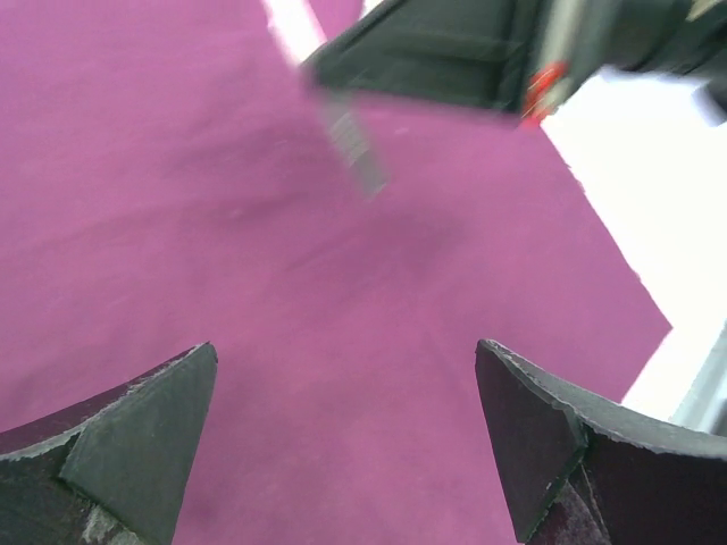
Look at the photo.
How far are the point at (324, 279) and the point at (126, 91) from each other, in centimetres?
About 17.0 centimetres

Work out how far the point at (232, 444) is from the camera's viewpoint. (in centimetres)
About 22.9 centimetres

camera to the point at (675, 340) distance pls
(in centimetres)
About 49.0 centimetres

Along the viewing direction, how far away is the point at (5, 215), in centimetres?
About 21.6 centimetres

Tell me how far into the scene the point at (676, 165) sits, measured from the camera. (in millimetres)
About 620 millimetres

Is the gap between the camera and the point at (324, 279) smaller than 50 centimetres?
Yes

